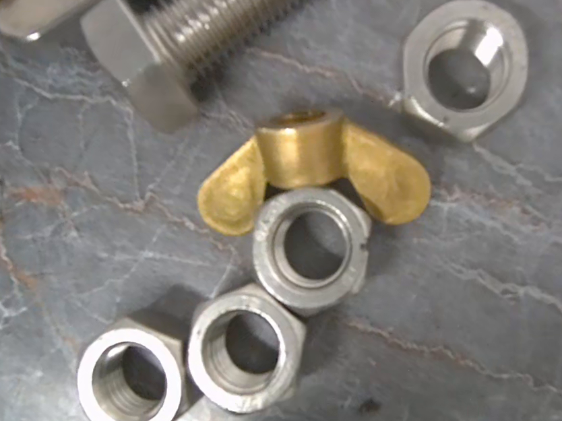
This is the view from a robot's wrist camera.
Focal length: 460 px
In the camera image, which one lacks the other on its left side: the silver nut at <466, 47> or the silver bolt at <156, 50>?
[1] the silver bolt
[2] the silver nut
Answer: [1] the silver bolt
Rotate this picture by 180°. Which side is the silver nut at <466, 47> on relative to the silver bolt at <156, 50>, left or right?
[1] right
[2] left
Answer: [2] left
